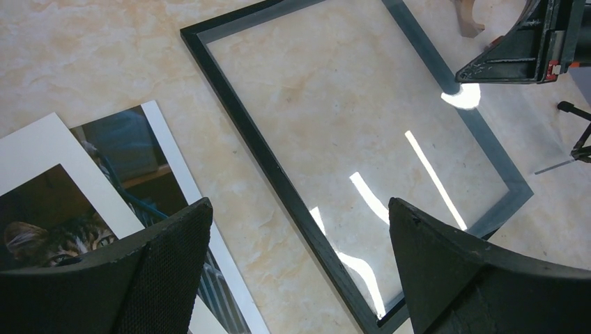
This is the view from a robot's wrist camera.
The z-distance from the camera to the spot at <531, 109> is 51.7 centimeters.
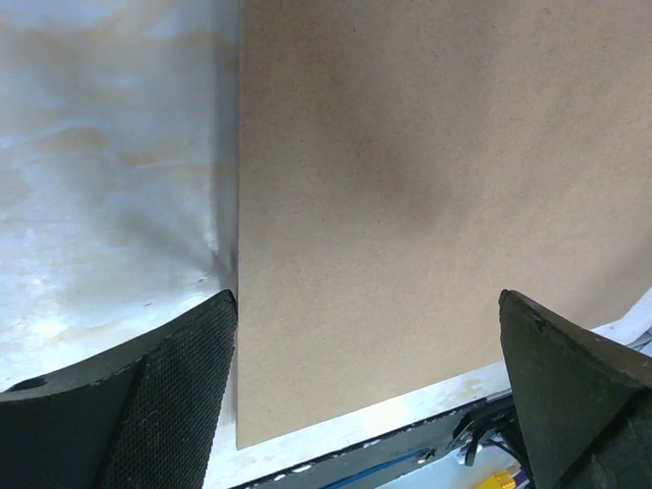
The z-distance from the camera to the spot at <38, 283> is 12.8 centimeters.
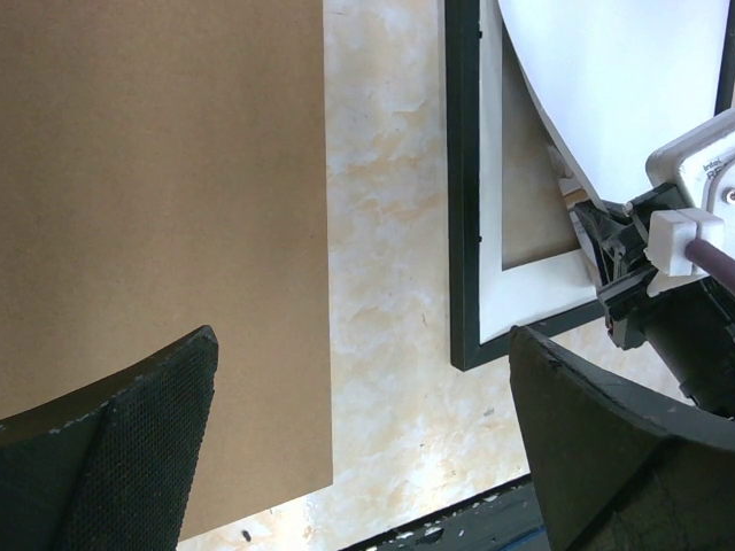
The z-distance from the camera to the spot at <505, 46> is 33.3 centimeters.
